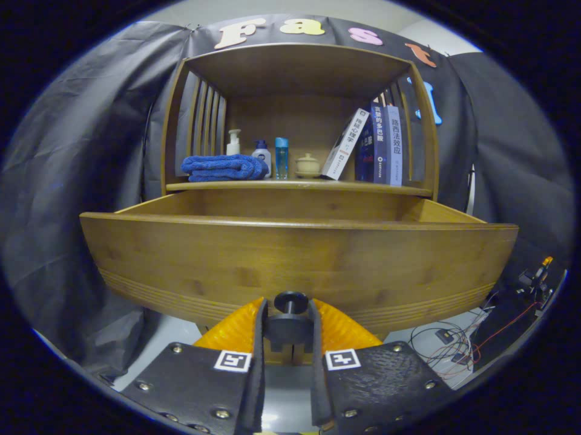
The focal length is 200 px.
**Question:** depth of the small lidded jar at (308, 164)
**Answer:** 55.6 cm

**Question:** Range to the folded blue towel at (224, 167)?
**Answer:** 37.7 cm

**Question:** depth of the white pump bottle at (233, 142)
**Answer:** 57.9 cm

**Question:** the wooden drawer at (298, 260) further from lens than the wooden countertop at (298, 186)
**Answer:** No

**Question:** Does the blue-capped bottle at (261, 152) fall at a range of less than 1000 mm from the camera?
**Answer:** Yes

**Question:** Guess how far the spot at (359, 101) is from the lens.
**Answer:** 59.8 cm

